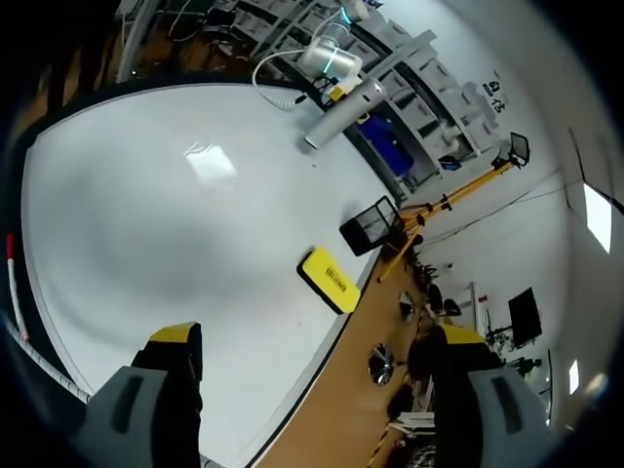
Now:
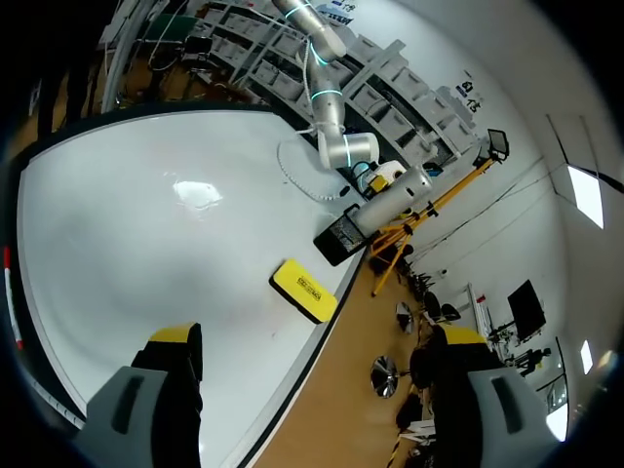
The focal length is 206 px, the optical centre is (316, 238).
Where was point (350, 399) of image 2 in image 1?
[346, 383]
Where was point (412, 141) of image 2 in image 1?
[434, 133]
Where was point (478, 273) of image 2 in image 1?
[482, 273]
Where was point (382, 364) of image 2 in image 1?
[381, 351]
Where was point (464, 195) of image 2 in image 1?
[479, 193]
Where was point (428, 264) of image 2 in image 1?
[435, 256]
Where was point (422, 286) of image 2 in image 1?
[427, 277]
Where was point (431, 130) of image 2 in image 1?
[454, 124]
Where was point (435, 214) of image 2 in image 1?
[449, 208]
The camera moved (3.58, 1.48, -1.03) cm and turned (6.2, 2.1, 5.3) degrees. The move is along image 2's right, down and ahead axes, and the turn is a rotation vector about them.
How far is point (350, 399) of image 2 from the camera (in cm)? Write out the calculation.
In image 1: (346, 383)
Lens distortion: too large to triangulate
Depth by eye: about 104.1 cm
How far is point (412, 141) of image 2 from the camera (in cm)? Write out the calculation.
In image 1: (434, 133)
Lens distortion: too large to triangulate
Depth by eye: about 156.8 cm
